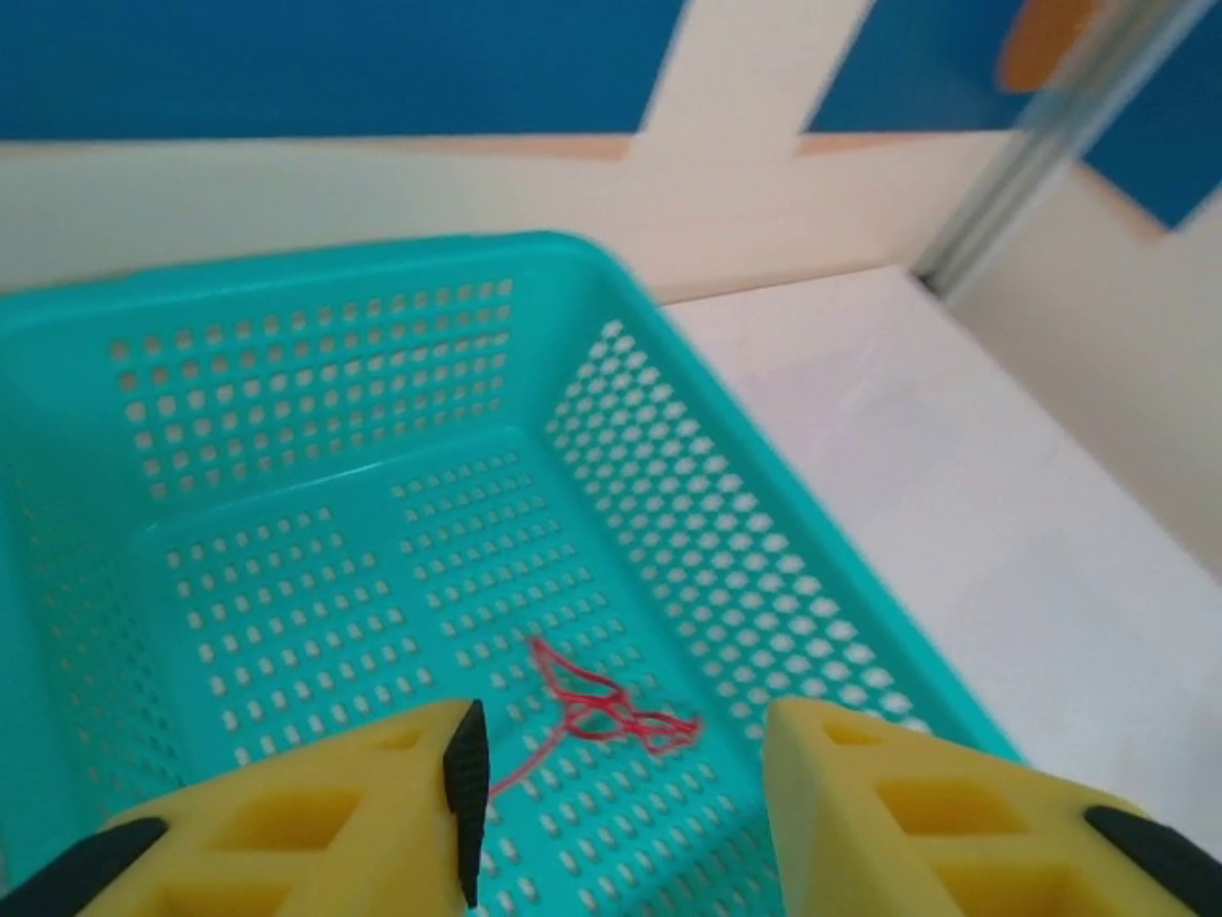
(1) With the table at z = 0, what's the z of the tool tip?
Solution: 0.222 m
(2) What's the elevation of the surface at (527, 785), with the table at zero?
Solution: 0.000 m
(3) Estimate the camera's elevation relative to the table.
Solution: 0.311 m
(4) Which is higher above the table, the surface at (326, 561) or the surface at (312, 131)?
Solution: the surface at (312, 131)
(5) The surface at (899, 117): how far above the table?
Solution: 0.136 m
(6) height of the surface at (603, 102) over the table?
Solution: 0.142 m
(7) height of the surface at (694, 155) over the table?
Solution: 0.112 m
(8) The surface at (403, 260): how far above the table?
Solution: 0.104 m
